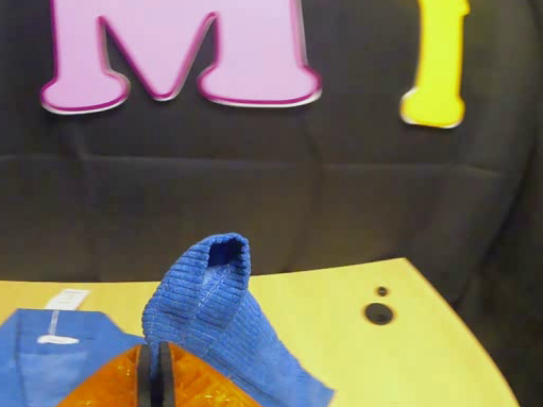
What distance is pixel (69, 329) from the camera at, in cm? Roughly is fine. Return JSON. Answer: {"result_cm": 39}
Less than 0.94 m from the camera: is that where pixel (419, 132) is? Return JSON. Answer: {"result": true}
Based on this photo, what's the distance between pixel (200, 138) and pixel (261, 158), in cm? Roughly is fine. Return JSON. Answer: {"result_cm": 10}
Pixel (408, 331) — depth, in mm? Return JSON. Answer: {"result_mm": 499}
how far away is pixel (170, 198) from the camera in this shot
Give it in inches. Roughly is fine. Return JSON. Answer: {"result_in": 19}
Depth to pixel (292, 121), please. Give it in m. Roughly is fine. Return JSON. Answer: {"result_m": 0.47}
